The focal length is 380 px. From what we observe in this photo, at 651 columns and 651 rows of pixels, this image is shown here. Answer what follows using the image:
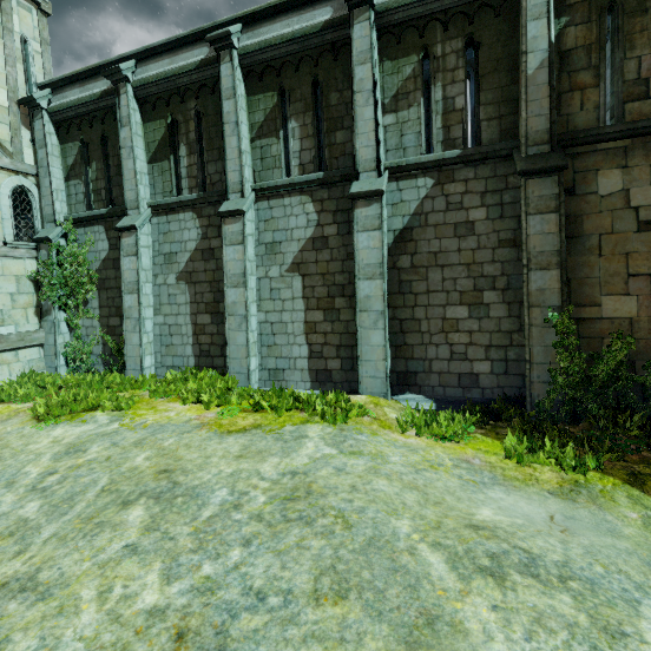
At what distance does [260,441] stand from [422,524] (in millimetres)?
3116

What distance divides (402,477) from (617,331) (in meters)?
5.46

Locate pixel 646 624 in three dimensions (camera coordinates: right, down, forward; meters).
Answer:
(2.41, 2.24, 2.95)

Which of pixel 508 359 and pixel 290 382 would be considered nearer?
pixel 508 359

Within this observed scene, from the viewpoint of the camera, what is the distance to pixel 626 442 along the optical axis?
6347 millimetres

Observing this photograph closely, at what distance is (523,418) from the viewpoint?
7864 millimetres

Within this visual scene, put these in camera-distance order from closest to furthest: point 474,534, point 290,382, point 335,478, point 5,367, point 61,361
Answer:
1. point 474,534
2. point 335,478
3. point 290,382
4. point 5,367
5. point 61,361

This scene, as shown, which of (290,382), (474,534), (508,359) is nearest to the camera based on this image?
(474,534)

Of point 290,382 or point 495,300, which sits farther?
point 290,382

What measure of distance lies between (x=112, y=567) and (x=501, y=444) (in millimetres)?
6066

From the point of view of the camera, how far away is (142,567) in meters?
3.61

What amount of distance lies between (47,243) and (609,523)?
15.8 meters

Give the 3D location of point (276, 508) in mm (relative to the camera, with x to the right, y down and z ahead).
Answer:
(-572, 2125, 4447)

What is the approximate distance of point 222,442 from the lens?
641 centimetres

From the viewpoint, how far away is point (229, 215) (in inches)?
395

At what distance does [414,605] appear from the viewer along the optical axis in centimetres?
308

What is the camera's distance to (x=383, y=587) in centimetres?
326

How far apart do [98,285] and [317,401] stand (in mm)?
9395

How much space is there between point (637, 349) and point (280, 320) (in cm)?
800

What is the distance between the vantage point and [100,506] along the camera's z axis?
16.0 feet

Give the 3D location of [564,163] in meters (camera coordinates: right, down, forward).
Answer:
(4.69, -3.20, 7.40)

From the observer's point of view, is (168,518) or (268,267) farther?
(268,267)

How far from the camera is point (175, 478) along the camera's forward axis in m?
5.29
